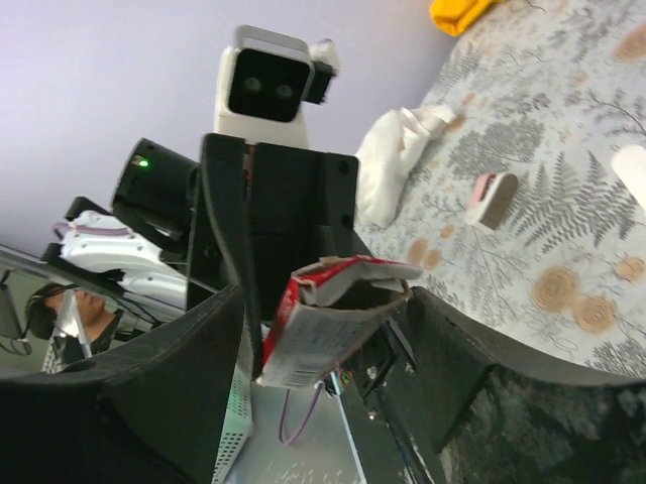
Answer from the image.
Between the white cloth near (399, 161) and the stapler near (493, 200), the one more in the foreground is the stapler.
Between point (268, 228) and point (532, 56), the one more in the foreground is point (268, 228).
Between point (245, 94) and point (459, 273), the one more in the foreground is point (245, 94).
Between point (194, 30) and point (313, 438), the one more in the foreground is point (313, 438).
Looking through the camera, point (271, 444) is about 66.8 cm away.
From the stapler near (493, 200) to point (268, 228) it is 26.8 cm.
